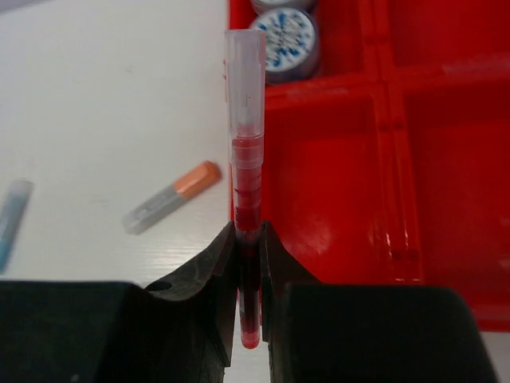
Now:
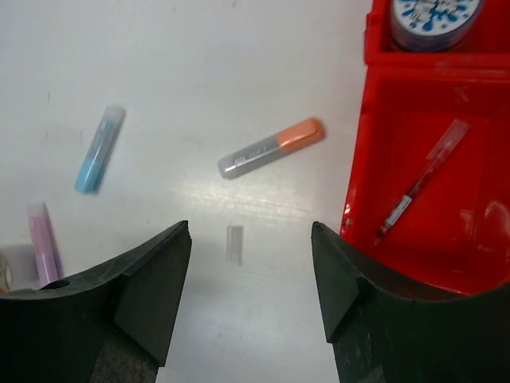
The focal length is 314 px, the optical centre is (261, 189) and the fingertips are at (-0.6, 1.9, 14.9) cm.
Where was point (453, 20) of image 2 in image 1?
[297, 54]
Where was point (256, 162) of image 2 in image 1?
[160, 213]
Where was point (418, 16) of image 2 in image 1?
[268, 56]
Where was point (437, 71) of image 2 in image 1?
[291, 99]
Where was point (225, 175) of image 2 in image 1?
[132, 232]
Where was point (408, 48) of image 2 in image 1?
[269, 83]
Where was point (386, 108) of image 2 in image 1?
[265, 140]
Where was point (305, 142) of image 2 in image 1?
[203, 185]
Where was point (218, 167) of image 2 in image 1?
[123, 224]
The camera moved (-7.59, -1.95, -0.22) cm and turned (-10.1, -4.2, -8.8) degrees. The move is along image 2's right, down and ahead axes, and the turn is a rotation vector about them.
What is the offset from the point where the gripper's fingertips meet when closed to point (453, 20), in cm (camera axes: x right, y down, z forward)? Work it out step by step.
Same point in image 1: (297, 54)
Lens distortion: small
Without the rotation = (297, 54) rotated by (10.1, 4.2, 8.8) degrees = (353, -10)
Parallax in x = 353 − 453 = -100 px
Pixels from centre = 353 − 261 = 92 px
Depth = (focal length × move right − pixels from centre × move ahead) / parallax = (314 × (-7.59) − 92 × (-0.22)) / (-100) = (-2383.26 − (-20.24)) / (-100) = -2363.02 / (-100) = 23.6 cm
Right of the camera ≈ 14.6 cm
Down from the camera ≈ -12.9 cm
Offset = (right, down, depth) − fingertips = (14.6, -12.9, 23.6) − (-0.6, 1.9, 14.9) = (15.2, -14.8, 8.7) cm
Between the fingers? no
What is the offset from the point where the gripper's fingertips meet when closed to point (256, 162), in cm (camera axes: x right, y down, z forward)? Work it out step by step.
Same point in image 1: (160, 213)
Lens distortion: small
Without the rotation = (160, 213) rotated by (10.1, 4.2, 8.8) degrees = (186, 144)
Parallax in x = 186 − 256 = -70 px
Pixels from centre = 186 − 261 = -75 px
Depth = (focal length × move right − pixels from centre × move ahead) / parallax = (314 × (-7.59) − (-75) × (-0.22)) / (-70) = (-2383.26 − 16.5) / (-70) = -2399.76 / (-70) = 34.3 cm
Right of the camera = (x − centre x) × depth / focal length = (256 − 261) × 34.3 / 314 = -0.5 cm
Down from the camera = (y − centre y) × depth / focal length = (162 − 189) × 34.3 / 314 = -2.9 cm
Offset = (right, down, depth) − fingertips = (-0.5, -2.9, 34.3) − (-0.6, 1.9, 14.9) = (0.1, -4.8, 19.4) cm
Between the fingers? no
